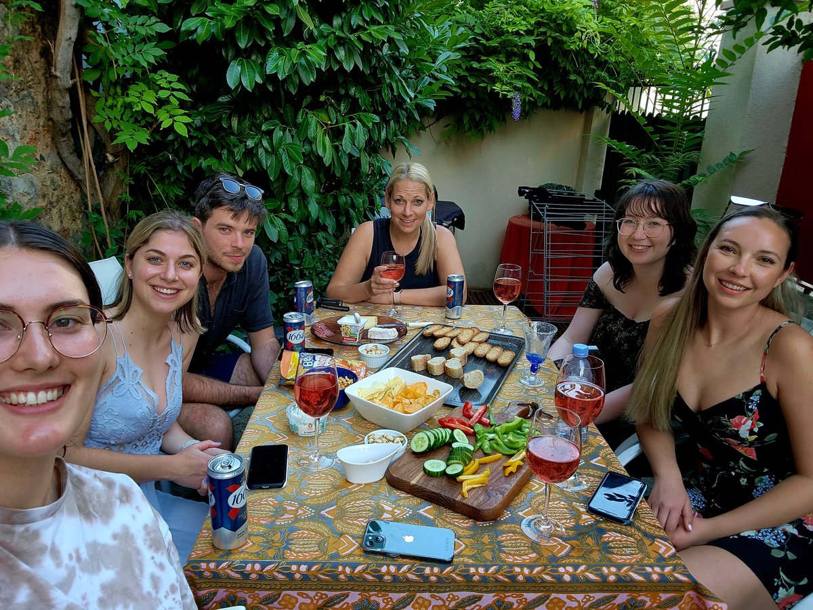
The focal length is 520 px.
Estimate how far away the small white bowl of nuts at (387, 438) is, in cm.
151.0
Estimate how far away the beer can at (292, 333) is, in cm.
201.0
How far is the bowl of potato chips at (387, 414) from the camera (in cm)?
164.6
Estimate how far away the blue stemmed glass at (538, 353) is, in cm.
207.0
